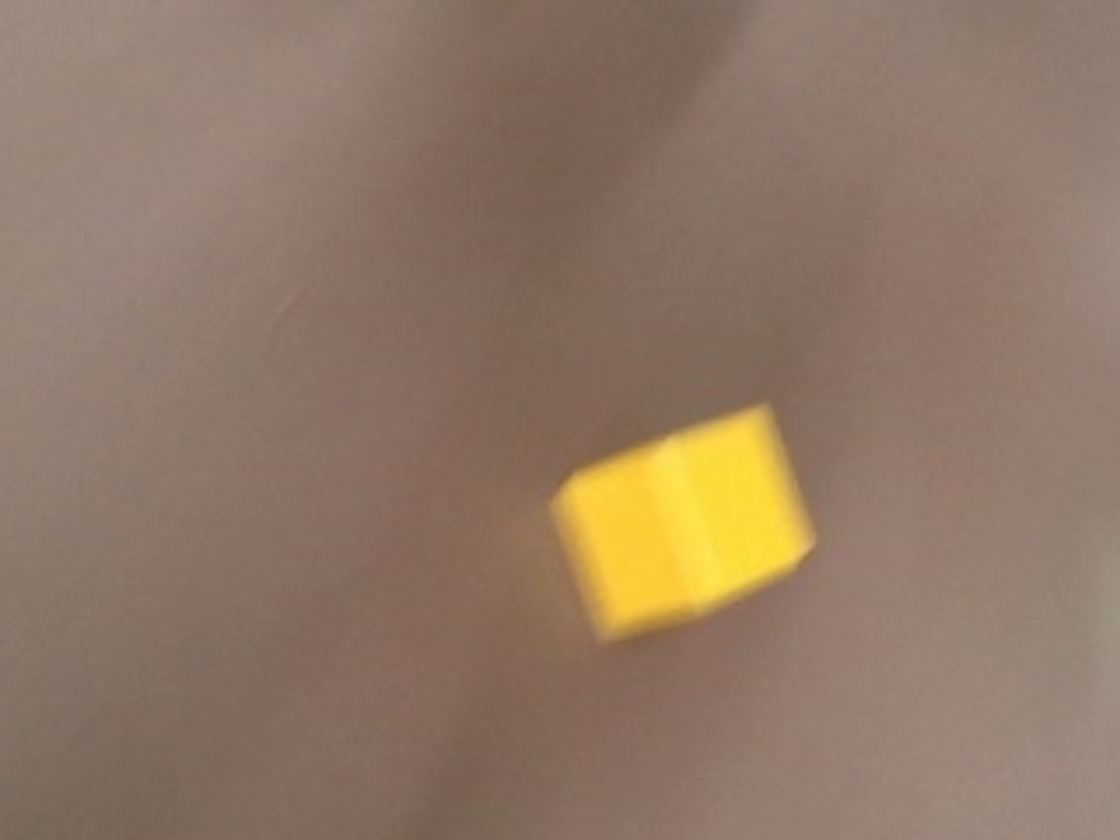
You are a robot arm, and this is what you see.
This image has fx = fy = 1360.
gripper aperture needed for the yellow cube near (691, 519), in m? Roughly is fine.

approximately 0.05 m

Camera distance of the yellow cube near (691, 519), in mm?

approximately 417 mm

